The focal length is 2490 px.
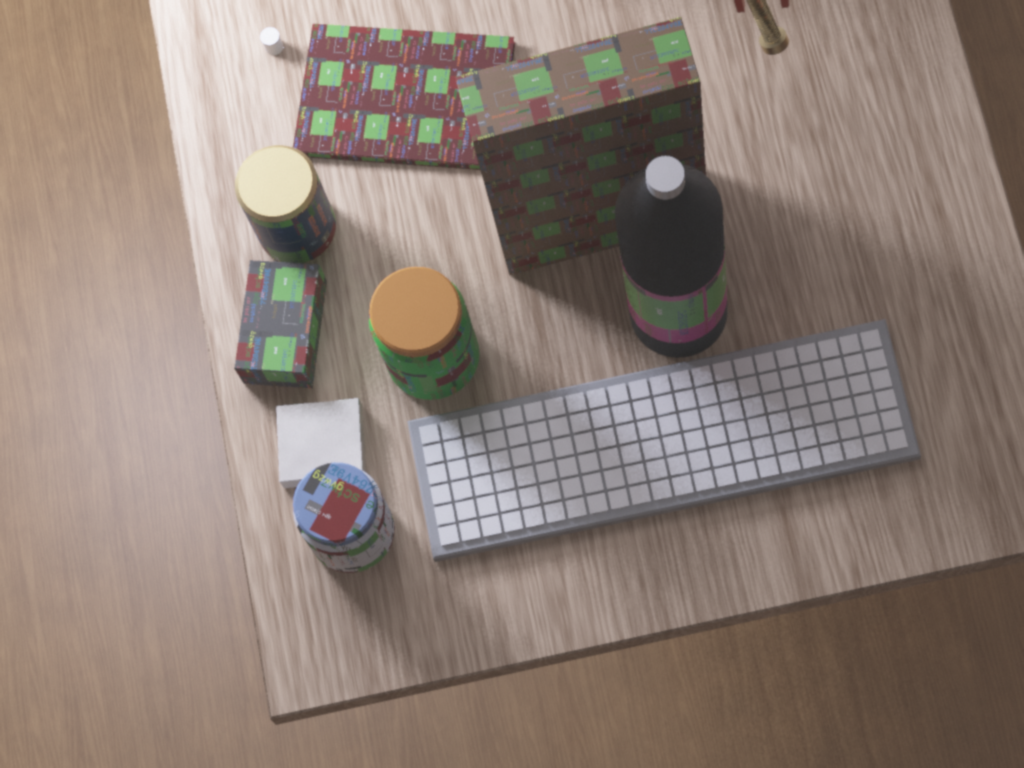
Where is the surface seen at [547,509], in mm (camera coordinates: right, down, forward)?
(31, 110, 2174)

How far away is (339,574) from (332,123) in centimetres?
43.1

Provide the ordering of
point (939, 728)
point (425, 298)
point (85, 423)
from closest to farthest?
point (425, 298) → point (939, 728) → point (85, 423)

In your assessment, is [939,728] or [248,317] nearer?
[248,317]

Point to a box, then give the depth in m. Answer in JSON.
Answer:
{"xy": [280, 324], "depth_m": 2.225}

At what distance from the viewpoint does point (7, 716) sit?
9.653 ft

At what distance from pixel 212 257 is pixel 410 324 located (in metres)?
0.27

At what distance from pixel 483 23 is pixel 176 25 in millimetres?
296

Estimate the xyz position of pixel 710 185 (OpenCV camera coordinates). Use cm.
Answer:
(16.1, -16.1, 201.3)

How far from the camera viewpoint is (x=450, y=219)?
2.29 metres

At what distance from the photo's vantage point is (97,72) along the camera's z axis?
10.515 feet

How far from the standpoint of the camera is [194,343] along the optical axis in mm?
3071

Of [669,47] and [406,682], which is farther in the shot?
[406,682]

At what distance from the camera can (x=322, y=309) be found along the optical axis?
2268mm

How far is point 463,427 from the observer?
220.5cm

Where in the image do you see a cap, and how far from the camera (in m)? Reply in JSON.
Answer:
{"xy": [271, 41], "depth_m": 2.340}

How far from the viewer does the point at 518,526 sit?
7.123ft

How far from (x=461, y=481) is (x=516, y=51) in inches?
16.83

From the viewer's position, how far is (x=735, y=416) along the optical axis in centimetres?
218.4
